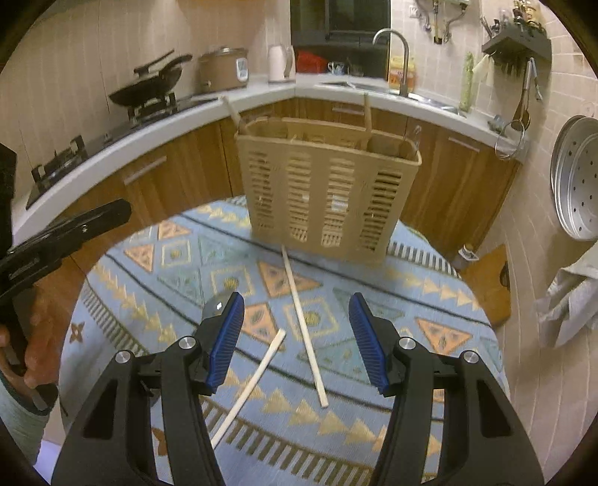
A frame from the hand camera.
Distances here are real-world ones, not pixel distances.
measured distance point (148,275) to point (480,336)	44.9 cm
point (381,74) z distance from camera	111.1 cm
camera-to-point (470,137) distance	63.1 cm
